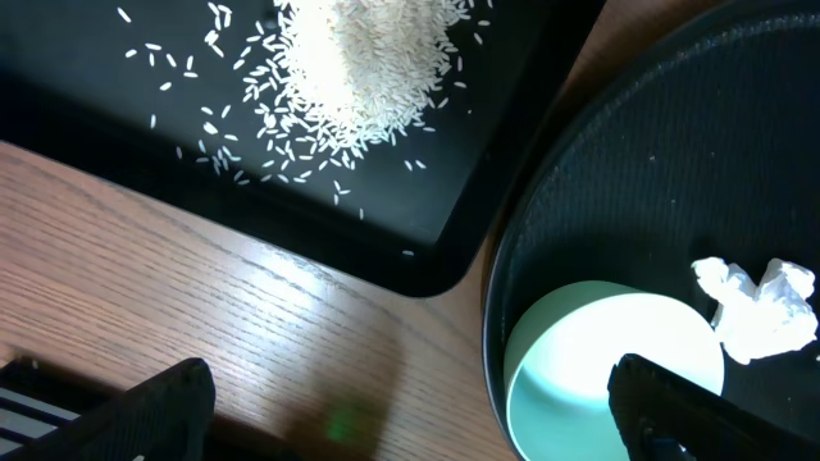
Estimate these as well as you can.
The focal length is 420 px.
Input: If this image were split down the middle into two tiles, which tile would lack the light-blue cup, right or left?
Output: left
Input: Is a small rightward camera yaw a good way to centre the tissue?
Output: yes
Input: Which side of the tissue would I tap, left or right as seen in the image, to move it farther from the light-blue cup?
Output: left
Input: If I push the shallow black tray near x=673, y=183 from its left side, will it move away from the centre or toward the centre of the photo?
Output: away from the centre
